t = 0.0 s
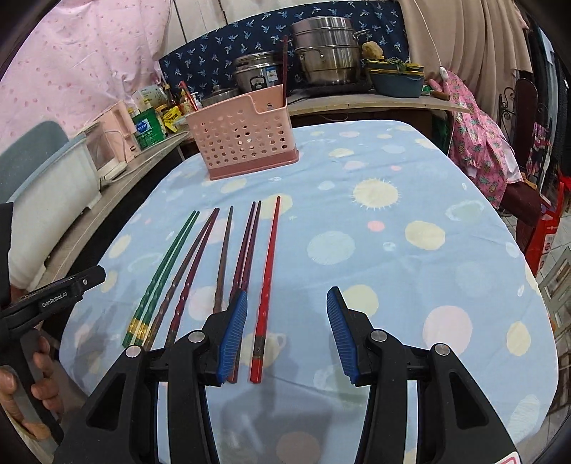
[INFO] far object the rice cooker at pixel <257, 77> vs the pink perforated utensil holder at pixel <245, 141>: The rice cooker
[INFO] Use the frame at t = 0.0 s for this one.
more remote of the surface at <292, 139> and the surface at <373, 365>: The surface at <292, 139>
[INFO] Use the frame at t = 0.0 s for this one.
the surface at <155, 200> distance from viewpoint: 437 mm
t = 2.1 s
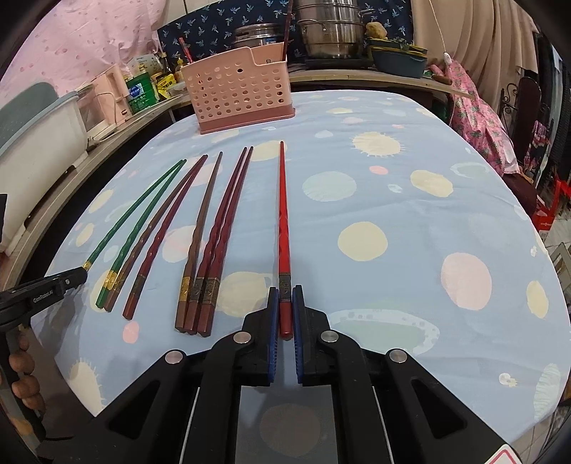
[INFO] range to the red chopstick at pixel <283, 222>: 166 mm
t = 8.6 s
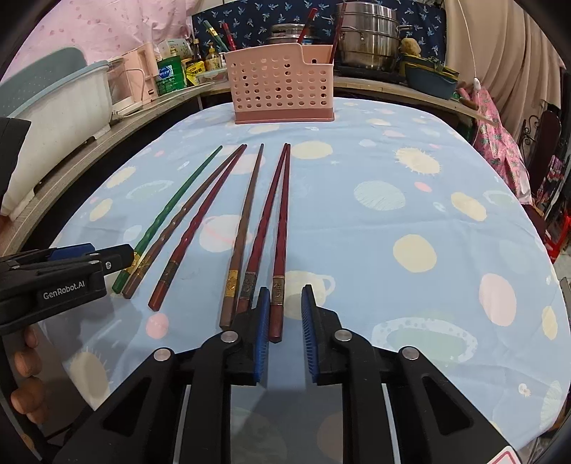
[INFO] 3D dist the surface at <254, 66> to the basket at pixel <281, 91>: 66 mm
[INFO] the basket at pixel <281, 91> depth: 310 mm
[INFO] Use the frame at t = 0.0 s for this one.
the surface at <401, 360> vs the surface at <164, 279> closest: The surface at <401, 360>
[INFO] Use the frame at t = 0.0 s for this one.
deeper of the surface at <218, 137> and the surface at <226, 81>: The surface at <226, 81>
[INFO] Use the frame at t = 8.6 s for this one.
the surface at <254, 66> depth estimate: 281 mm
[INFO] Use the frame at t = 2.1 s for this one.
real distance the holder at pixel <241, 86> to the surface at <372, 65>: 704 mm
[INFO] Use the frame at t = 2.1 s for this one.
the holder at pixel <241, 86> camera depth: 300 mm
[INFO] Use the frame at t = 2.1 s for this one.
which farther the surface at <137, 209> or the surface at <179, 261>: The surface at <137, 209>
